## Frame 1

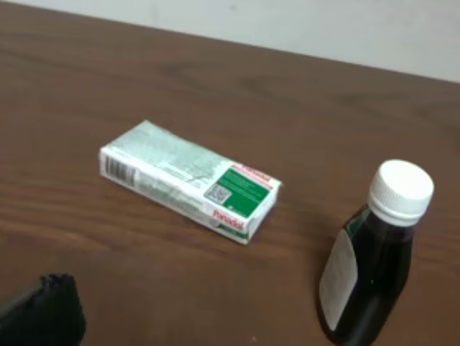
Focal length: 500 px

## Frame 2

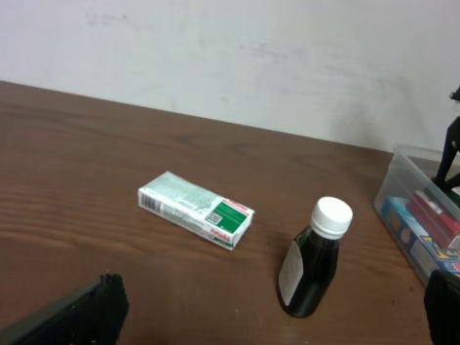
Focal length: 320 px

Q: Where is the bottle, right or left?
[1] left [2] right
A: 2
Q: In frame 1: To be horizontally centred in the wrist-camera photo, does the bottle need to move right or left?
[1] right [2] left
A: 2
